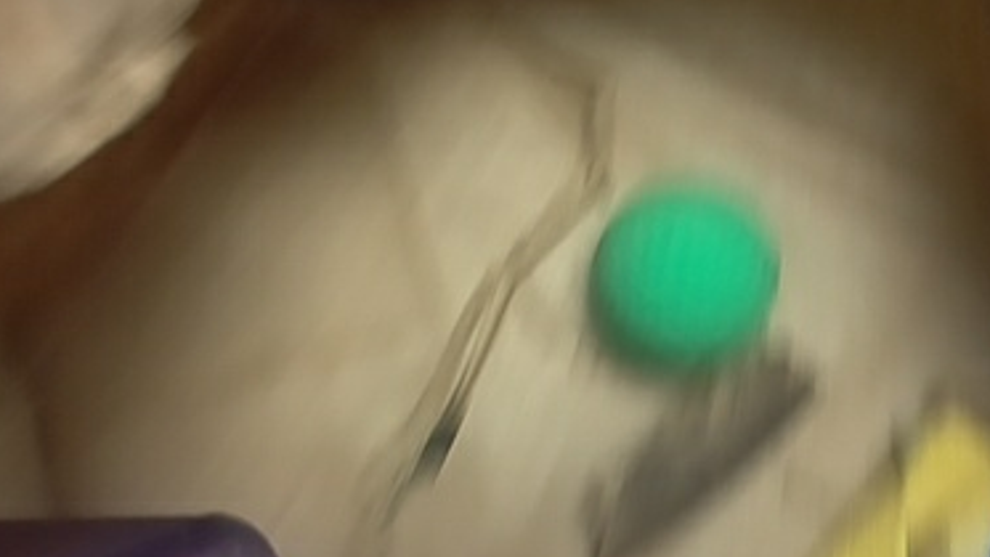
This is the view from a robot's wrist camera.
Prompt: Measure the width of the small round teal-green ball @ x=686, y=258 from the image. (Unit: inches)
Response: 1.6 inches

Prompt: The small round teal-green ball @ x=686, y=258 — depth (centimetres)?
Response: 18.9 centimetres

